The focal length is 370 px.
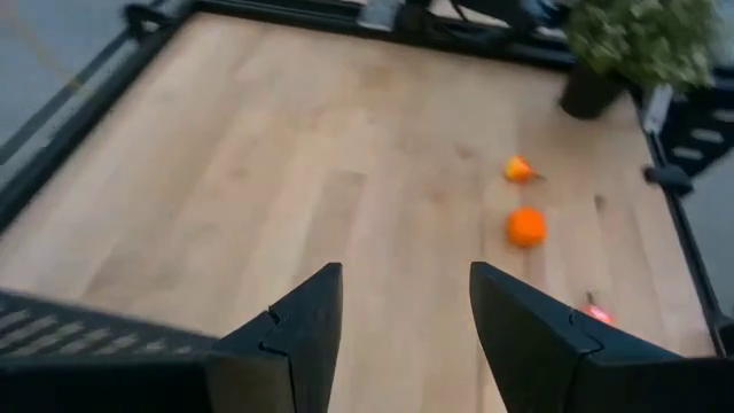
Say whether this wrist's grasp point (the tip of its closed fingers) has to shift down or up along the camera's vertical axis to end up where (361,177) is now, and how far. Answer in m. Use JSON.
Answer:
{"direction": "up", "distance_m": 0.059}

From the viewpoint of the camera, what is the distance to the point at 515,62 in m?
0.60

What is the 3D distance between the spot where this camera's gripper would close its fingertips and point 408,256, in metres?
0.29

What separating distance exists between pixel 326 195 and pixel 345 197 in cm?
2.3

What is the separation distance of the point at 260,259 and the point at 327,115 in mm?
225

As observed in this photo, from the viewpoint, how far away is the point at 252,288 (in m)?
0.36

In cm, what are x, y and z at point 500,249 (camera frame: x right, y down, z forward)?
(14.2, 4.3, 40.3)

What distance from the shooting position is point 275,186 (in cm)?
43.2

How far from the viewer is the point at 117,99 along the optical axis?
0.49m

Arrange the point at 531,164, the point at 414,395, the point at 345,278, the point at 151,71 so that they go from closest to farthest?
the point at 414,395 < the point at 345,278 < the point at 531,164 < the point at 151,71

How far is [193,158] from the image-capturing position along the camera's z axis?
44.6 cm

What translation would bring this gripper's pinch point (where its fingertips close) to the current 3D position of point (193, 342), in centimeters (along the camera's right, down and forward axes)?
(-10.6, 5.3, 9.0)

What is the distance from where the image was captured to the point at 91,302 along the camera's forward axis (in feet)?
1.12

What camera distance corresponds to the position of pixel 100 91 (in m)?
0.48

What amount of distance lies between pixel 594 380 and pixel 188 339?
20.2cm

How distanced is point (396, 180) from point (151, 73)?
1.272 ft

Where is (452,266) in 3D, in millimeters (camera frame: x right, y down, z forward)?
(86, 59, 388)

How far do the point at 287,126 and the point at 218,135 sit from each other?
8.7 cm

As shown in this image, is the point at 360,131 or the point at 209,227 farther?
the point at 360,131

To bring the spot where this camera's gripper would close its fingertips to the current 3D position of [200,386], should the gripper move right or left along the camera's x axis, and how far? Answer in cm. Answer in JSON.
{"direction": "left", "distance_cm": 2.7}

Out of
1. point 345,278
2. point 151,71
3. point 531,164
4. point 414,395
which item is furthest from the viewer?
point 151,71

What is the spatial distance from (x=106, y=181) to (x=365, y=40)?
425 mm

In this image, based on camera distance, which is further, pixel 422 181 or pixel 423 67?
pixel 423 67

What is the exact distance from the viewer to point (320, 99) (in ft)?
1.71

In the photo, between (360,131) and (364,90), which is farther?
(364,90)

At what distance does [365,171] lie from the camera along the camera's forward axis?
1.485 feet

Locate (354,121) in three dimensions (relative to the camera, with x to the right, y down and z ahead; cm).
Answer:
(-2.0, -12.0, 50.0)
